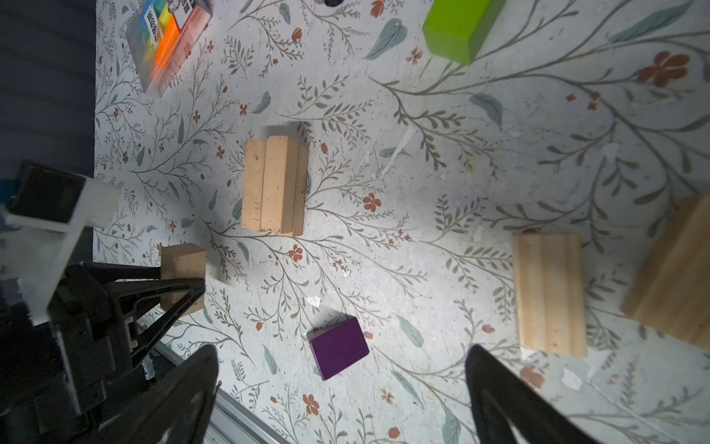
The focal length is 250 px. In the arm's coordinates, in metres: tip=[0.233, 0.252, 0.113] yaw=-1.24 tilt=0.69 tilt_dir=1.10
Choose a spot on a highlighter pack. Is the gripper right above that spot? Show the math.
Highlighter pack: at (164, 31)
Going straight down, the gripper lands at: (410, 290)
Error right in the image ≈ -0.288 m
Error up in the image ≈ 0.263 m
Image right, in the arm's axes = (cos(yaw), sin(yaw)) = (cos(-1.24), sin(-1.24)) = (0.325, -0.946)
Image up, in the arm's axes = (-sin(yaw), cos(yaw)) = (0.946, 0.325)
Move = error right × image right + error up × image up = -0.288 × (0.325, -0.946) + 0.263 × (0.946, 0.325) = (0.155, 0.358) m
New position = tip + move = (0.233, 0.252) + (0.155, 0.358) = (0.388, 0.610) m
Distance to move = √(0.155² + 0.358²) = 0.390 m
Lined up (within 0.02 m)? 0.390 ≥ 0.02, so no
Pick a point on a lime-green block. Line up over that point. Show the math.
Lime-green block: at (459, 22)
Going straight down, the gripper lands at: (410, 290)
Error right in the image ≈ 0.037 m
Error up in the image ≈ 0.150 m
Image right, in the arm's axes = (cos(yaw), sin(yaw)) = (cos(-1.24), sin(-1.24)) = (0.325, -0.946)
Image up, in the arm's axes = (-sin(yaw), cos(yaw)) = (0.946, 0.325)
Move = error right × image right + error up × image up = 0.037 × (0.325, -0.946) + 0.150 × (0.946, 0.325) = (0.154, 0.014) m
New position = tip + move = (0.233, 0.252) + (0.154, 0.014) = (0.387, 0.266) m
Distance to move = √(0.154² + 0.014²) = 0.155 m
Already lined up (within 0.02 m)? 0.155 ≥ 0.02, so no
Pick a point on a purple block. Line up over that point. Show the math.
Purple block: at (338, 346)
Going straight down, the gripper lands at: (410, 290)
Error right in the image ≈ -0.053 m
Error up in the image ≈ -0.045 m
Image right, in the arm's axes = (cos(yaw), sin(yaw)) = (cos(-1.24), sin(-1.24)) = (0.325, -0.946)
Image up, in the arm's axes = (-sin(yaw), cos(yaw)) = (0.946, 0.325)
Move = error right × image right + error up × image up = -0.053 × (0.325, -0.946) + (-0.045) × (0.946, 0.325) = (-0.060, 0.036) m
New position = tip + move = (0.233, 0.252) + (-0.060, 0.036) = (0.173, 0.288) m
Distance to move = √((-0.060)² + 0.036²) = 0.070 m
Already lined up (within 0.02 m)? 0.070 ≥ 0.02, so no
